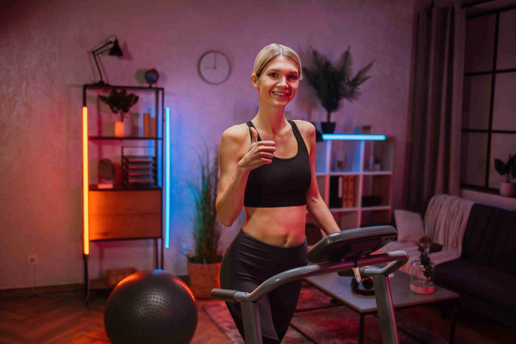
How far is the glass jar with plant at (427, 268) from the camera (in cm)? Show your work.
Edges: (429, 236), (417, 293)
True span ≈ 39.5 cm
Span in the image = sqrt((429 - 417)^2 + (293 - 236)^2) = 58 px
Focal length ≈ 440 px
Depth = focal length * true span / span in the image = 440 * 39.5 / 58 = 299.7 cm
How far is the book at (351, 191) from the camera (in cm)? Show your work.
Edges: (352, 175), (350, 207)
True span ≈ 31.9 cm
Span in the image = sqrt((352 - 350)^2 + (207 - 175)^2) = 32 px
Depth = focal length * true span / span in the image = 440 * 31.9 / 32 = 438.6 cm
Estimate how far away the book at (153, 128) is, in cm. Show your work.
Edges: (154, 117), (153, 137)
True span ≈ 17.7 cm
Span in the image = sqrt((154 - 153)^2 + (137 - 117)^2) = 20 px
Depth = focal length * true span / span in the image = 440 * 17.7 / 20 = 389.4 cm
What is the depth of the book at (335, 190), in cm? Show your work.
Edges: (335, 176), (335, 208)
True span ≈ 31.0 cm
Span in the image = 208 - 176 = 32 px
Depth = focal length * true span / span in the image = 440 * 31.0 / 32 = 426.2 cm
